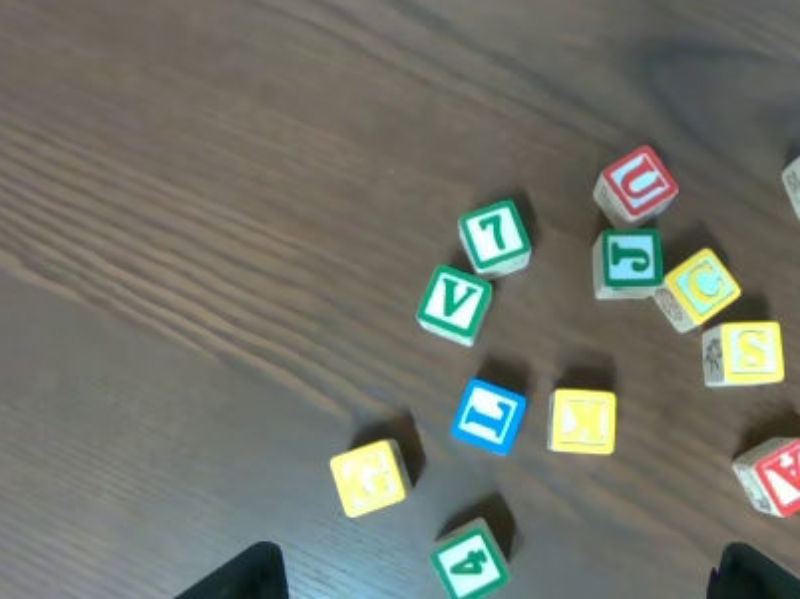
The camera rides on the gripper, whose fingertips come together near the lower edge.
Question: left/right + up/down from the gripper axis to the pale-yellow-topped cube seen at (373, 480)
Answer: Left 5.8 centimetres, down 12.0 centimetres

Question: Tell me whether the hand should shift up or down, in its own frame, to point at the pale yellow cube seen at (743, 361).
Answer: Down

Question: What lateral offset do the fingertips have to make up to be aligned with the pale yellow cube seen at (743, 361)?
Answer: Right 12.4 centimetres

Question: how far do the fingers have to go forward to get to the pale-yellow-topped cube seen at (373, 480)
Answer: Approximately 18.2 centimetres

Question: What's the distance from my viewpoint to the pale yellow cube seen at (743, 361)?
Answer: Approximately 32.1 centimetres

